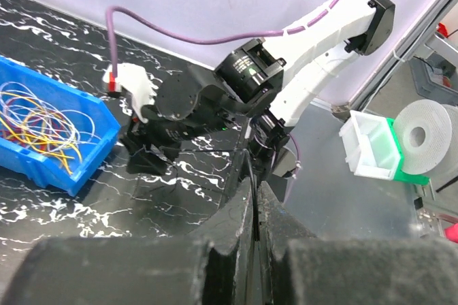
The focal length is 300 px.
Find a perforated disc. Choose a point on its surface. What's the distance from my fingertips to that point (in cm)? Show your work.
Where the fingertips would meet: at (254, 179), depth ~ 14.9 cm
Perforated disc: at (422, 124), depth ~ 76.2 cm
Ahead = object depth - fingertip depth = 76.2 - 14.9 = 61.3 cm
Right of the fingertips ~ 42.7 cm
Down from the fingertips ~ -6.9 cm
Total distance = sqrt(ahead**2 + right**2 + down**2) = sqrt(61.3**2 + 42.7**2 + (-6.9)**2) = 75.0 cm
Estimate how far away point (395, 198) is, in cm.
80.0
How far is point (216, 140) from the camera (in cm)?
71.2
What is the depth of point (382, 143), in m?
0.836
